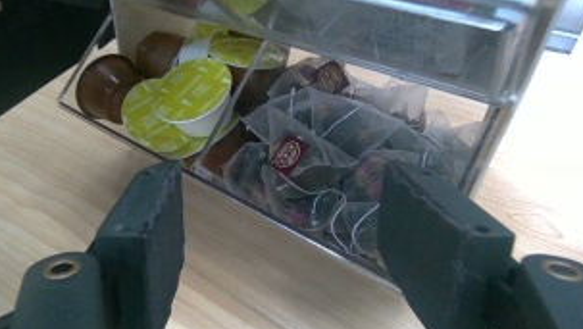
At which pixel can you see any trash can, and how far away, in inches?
This photo doesn't show any trash can.

From where the camera sits, does pixel (x=29, y=149) lie nearer than pixel (x=489, y=41)?
no

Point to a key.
This image doesn't seem to have a key in it.

How far away from the viewer does pixel (x=329, y=79) sit?
roughly 10.6 inches

